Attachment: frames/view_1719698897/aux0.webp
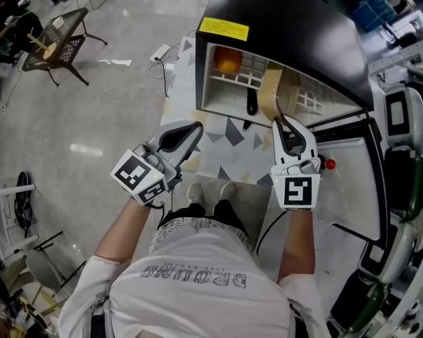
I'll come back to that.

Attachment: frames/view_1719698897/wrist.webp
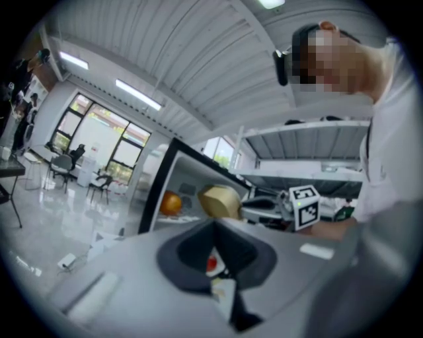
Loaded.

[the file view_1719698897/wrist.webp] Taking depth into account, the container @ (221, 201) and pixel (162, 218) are 14 cm apart.
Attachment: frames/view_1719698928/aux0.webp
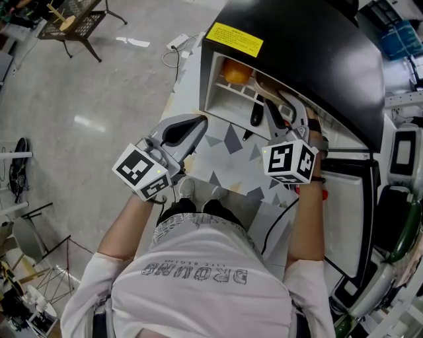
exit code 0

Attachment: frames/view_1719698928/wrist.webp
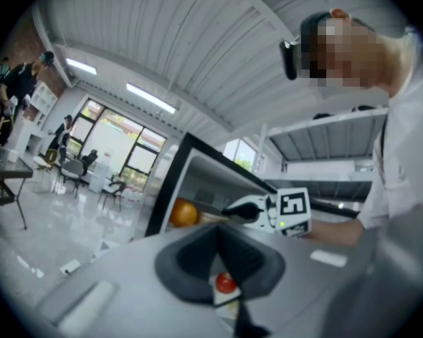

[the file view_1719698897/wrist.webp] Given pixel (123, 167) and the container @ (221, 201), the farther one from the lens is pixel (123, 167).
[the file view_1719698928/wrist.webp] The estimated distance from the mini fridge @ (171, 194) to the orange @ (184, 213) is 6 cm.
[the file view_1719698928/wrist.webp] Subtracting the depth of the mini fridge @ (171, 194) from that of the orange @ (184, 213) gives 3 cm.
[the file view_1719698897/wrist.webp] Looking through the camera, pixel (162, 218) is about 20 cm away.
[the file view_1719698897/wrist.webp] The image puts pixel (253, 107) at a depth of 172 cm.
